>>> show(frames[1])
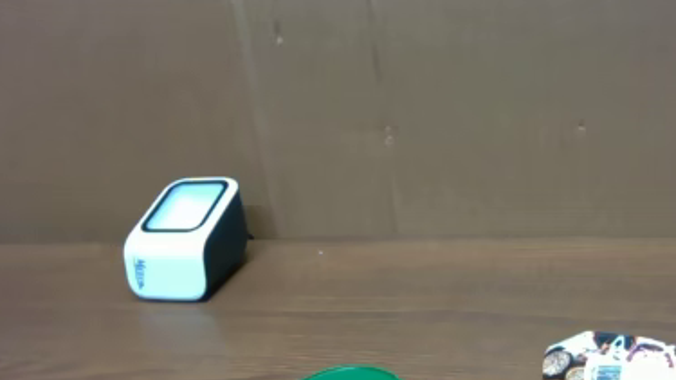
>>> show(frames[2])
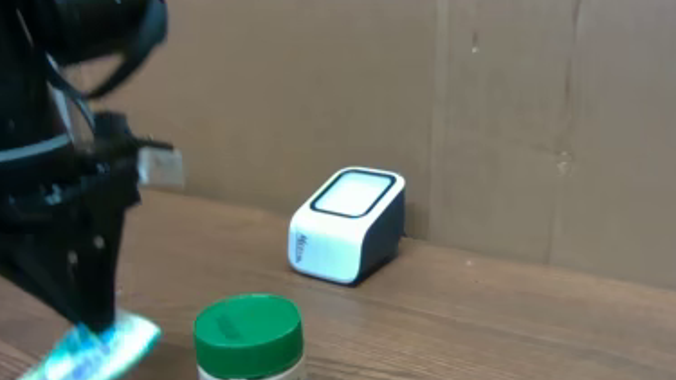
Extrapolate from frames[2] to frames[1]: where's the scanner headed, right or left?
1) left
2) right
1) left
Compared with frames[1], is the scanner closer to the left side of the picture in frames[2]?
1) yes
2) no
2) no
